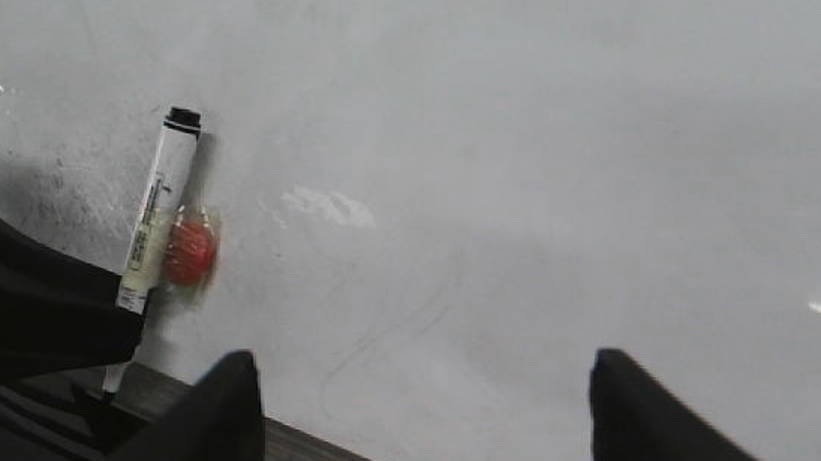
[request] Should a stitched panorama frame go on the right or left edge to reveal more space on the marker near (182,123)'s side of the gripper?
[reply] left
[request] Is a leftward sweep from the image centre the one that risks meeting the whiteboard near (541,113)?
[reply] no
